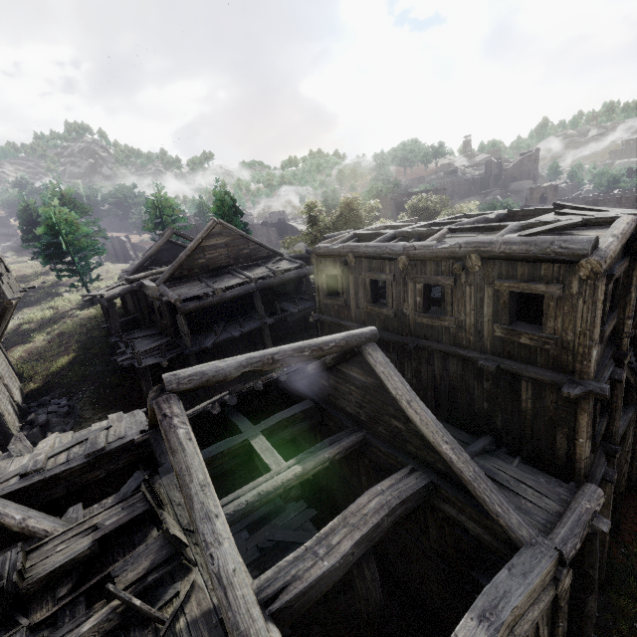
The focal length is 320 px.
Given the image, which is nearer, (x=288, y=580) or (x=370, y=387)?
(x=288, y=580)

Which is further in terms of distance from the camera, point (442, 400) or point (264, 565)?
point (264, 565)

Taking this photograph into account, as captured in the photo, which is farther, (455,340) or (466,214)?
(466,214)

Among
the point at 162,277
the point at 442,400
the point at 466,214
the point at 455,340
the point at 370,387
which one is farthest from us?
the point at 162,277

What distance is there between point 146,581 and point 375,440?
5462 millimetres

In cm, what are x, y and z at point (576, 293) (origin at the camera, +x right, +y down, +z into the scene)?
(520, -51, 642)

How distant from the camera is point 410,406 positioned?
23.4ft

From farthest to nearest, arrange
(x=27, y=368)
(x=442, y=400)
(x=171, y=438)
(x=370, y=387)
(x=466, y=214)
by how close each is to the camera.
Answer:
(x=27, y=368) → (x=466, y=214) → (x=442, y=400) → (x=370, y=387) → (x=171, y=438)

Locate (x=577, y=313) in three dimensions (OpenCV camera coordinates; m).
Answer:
(5.29, -0.11, 6.50)

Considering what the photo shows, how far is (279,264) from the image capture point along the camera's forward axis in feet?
71.4

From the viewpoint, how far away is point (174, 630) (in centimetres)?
473

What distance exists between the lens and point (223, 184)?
120 ft

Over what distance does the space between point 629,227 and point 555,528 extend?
625cm

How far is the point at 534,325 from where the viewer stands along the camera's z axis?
749cm

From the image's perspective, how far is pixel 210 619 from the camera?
4.82m

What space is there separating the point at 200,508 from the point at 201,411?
17.2 feet

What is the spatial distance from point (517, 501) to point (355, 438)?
3.71m

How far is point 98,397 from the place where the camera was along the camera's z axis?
18406mm

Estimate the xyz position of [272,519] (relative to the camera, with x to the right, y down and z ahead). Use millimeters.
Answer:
(-1730, 7497, 11906)

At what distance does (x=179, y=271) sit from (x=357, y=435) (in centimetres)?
1483

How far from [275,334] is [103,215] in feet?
253

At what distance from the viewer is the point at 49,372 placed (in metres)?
20.9

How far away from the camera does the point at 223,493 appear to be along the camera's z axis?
39.5 ft
